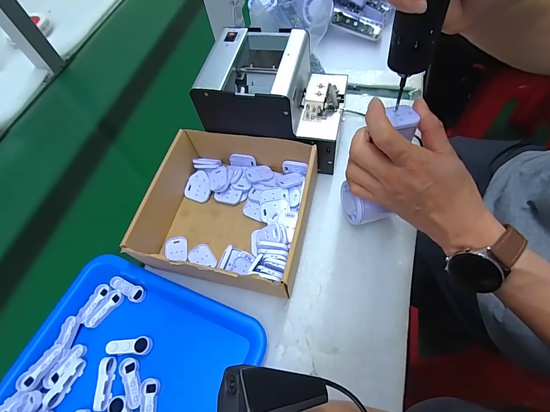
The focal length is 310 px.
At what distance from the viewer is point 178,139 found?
16.56 inches

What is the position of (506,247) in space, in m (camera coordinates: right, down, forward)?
(0.206, 0.037, 0.274)

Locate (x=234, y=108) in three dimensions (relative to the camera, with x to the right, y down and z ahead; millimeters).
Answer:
(-50, -121, 381)

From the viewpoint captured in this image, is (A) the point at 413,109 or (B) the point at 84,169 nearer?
(A) the point at 413,109

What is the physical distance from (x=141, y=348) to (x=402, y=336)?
0.952ft

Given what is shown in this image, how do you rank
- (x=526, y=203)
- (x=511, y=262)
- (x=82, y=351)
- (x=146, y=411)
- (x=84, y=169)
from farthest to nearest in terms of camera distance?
(x=84, y=169) → (x=526, y=203) → (x=82, y=351) → (x=146, y=411) → (x=511, y=262)

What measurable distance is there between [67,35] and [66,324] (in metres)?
0.678

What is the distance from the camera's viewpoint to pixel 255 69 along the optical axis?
0.402m

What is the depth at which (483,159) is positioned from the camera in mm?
611

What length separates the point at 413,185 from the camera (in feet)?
0.951

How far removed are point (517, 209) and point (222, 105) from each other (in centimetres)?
44.5

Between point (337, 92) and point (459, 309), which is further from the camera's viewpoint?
point (459, 309)

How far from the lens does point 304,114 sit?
41.1 cm

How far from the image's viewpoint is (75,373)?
1.122ft

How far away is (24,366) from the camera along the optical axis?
0.338m

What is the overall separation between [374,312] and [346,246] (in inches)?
3.37

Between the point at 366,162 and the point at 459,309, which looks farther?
the point at 459,309

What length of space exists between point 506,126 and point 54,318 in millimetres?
1737

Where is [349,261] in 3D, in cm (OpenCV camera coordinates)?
(9.3, 6.9, 38.1)

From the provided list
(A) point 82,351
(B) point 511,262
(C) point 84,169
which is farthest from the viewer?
(C) point 84,169

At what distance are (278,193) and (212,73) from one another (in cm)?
17.0

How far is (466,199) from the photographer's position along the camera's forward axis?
0.950 ft

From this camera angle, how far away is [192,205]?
0.441 m
